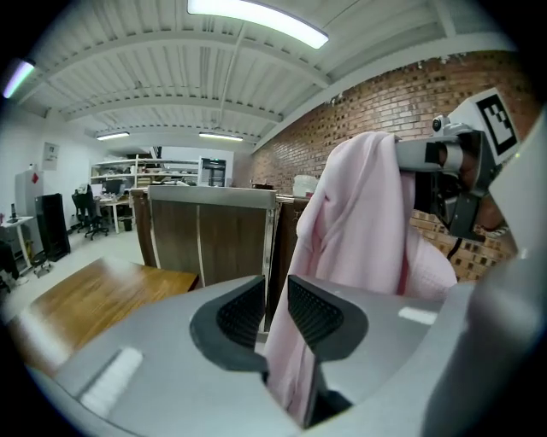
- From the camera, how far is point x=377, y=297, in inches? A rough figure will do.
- 2in
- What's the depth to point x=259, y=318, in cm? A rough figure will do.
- 9cm
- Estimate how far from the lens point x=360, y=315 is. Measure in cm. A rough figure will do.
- 4cm
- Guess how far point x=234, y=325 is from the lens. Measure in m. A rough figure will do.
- 0.06m
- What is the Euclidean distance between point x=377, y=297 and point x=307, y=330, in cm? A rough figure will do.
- 6cm
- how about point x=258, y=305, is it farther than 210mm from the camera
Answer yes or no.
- No
